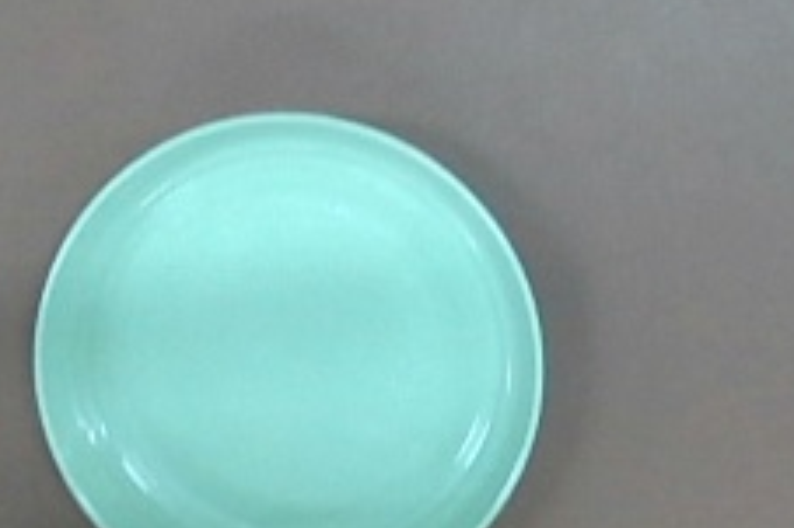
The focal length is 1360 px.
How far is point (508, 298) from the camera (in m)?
0.53
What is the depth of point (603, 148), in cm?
53.4
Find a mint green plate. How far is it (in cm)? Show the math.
Position in the image: (288, 330)
Edge pixels: (36, 363), (540, 363)
Apparent size = 540 - 36 = 504 px
Real size ≈ 19.6 cm
Depth = focal length * real size / apparent size = 1360 * 19.6 / 504 = 52.9 cm
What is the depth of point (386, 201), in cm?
53.4
